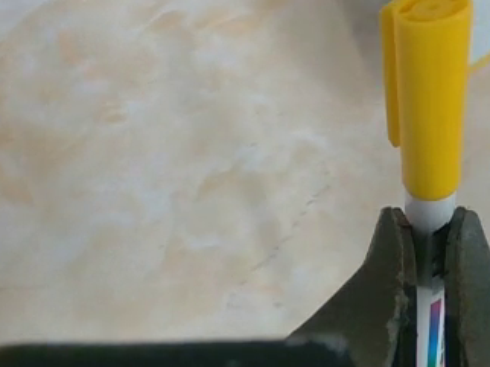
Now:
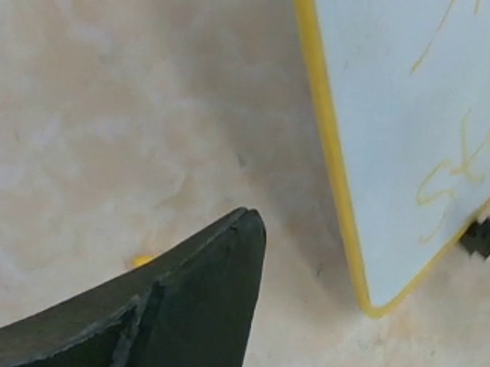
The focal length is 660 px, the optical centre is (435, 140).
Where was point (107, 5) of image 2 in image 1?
out of view
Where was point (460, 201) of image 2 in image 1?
out of view
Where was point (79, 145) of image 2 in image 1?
out of view
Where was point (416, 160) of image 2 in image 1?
out of view
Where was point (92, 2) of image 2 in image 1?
out of view
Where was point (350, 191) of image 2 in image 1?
out of view
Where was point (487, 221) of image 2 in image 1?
out of view
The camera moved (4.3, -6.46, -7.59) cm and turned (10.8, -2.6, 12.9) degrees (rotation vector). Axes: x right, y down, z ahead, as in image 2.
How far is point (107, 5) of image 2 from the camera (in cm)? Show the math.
Same point in image 1: out of view, so can't triangulate
Depth by eye ≈ 39.3 cm
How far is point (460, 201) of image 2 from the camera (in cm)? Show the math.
Same point in image 1: out of view, so can't triangulate
Depth by eye ≈ 39.7 cm
